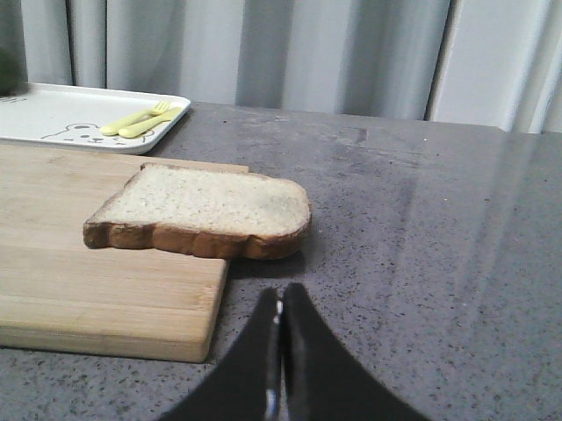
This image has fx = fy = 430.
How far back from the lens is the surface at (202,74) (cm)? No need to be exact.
About 76 cm.
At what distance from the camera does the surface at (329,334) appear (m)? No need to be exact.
About 0.09 m from the camera.
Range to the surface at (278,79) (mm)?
Estimated at 771 mm.
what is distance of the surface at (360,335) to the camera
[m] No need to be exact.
I'd say 0.24 m.
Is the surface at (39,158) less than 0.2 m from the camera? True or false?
False
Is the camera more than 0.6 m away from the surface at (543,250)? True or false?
False
